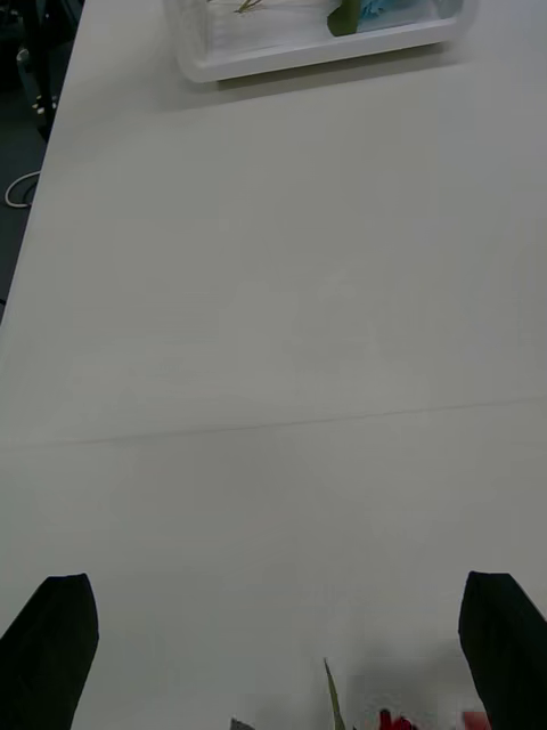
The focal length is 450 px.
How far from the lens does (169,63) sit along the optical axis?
65.2cm

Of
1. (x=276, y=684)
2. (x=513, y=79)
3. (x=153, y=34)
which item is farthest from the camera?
(x=153, y=34)

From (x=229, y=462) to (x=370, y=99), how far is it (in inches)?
18.61

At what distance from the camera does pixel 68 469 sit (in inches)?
15.34

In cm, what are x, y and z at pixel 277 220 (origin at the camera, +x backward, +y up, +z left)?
(-48.2, 15.7, -1.1)

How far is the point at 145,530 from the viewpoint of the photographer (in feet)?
1.170

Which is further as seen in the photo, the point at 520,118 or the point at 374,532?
the point at 520,118

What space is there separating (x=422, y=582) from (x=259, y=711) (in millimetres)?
139

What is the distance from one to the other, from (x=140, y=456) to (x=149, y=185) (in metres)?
0.335

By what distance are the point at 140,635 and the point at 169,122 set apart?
58.3cm

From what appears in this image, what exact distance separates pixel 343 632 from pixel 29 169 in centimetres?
201.4

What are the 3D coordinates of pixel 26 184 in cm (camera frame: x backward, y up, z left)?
(-173.7, 71.4, 94.3)

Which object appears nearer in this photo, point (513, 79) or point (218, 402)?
point (218, 402)

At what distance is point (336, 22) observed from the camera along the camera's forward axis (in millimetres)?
592

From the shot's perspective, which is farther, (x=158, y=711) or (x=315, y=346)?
(x=315, y=346)

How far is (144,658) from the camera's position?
317 mm

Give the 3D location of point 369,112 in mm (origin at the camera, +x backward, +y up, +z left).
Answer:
(-538, 308, -124)

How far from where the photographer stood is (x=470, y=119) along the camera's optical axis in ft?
1.666

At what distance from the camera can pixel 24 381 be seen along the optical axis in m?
0.438

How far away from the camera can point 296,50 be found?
547 mm

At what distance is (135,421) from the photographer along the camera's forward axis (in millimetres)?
401

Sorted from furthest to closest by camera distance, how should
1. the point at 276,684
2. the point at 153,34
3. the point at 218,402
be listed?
the point at 153,34, the point at 218,402, the point at 276,684

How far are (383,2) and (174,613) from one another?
736 mm
